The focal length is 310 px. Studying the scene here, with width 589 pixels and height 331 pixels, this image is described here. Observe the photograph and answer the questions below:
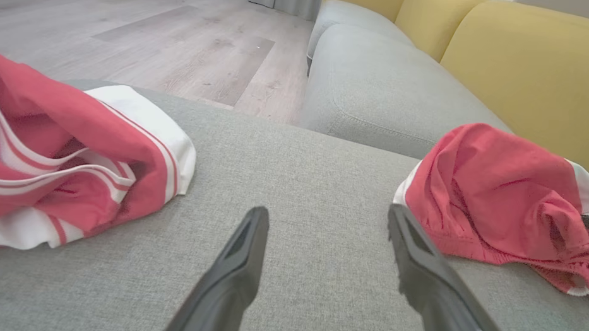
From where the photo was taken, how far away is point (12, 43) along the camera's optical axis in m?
1.25

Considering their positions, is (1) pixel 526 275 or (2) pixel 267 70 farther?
(2) pixel 267 70

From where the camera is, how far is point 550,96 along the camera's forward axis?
767 mm

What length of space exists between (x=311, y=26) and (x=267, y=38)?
99.9 cm

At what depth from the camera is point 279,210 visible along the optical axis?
258mm

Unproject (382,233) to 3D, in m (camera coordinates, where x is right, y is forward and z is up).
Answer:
(0.077, 0.262, -0.060)

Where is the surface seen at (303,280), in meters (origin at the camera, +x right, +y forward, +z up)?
(0.006, 0.207, -0.079)

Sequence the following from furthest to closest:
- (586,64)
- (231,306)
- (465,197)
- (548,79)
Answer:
1. (548,79)
2. (586,64)
3. (465,197)
4. (231,306)

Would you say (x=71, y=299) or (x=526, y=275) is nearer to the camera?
(x=71, y=299)

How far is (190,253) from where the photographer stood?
0.21 m

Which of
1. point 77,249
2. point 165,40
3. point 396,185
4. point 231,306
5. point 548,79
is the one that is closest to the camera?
point 231,306

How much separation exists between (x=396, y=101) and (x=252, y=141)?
0.44m

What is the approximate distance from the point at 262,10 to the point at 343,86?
9.580 feet

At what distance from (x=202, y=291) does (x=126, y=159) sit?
0.564ft

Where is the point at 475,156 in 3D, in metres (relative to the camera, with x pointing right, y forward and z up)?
(0.149, 0.241, 0.008)

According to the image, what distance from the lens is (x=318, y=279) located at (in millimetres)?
210

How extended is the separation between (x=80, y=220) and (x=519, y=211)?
0.33 meters

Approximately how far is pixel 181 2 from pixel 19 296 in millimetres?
2820

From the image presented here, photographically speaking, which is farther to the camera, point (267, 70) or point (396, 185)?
point (267, 70)

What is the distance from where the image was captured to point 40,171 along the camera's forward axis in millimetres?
181

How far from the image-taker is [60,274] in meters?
0.18

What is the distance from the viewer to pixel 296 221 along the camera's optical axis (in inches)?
9.93

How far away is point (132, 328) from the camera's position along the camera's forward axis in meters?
0.16
